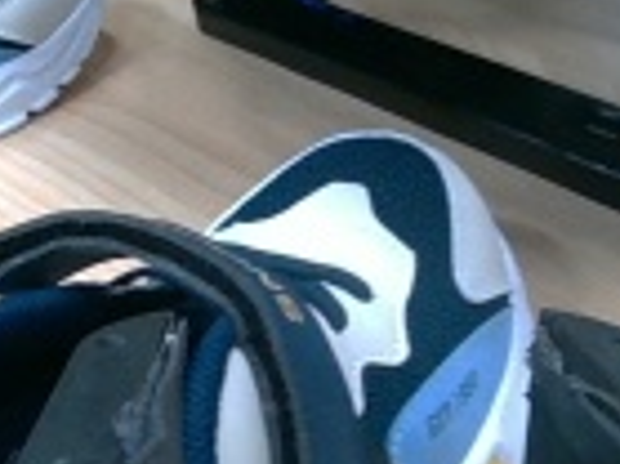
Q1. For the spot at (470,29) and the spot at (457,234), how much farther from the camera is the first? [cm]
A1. approximately 14.7 cm

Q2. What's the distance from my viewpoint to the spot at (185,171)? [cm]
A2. approximately 33.7 cm

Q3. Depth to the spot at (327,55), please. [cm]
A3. approximately 35.4 cm

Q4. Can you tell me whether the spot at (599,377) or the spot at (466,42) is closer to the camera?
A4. the spot at (599,377)

